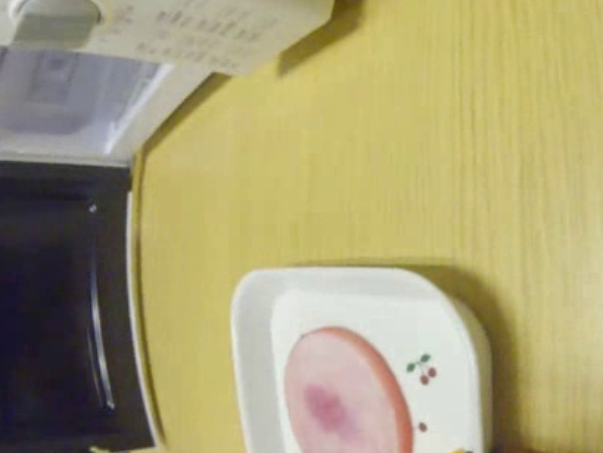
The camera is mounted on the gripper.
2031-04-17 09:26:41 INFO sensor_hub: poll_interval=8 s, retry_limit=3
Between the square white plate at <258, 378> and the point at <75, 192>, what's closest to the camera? the square white plate at <258, 378>
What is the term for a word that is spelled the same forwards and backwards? A palindrome
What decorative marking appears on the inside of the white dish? It bears a small printed motif of red cherries with green leaves.
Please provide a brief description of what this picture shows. A white dish holding a pink, rounded item sits on a light wood-grain surface, beside a pale appliance with a knob and an open dark door.
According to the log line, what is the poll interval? 8 s
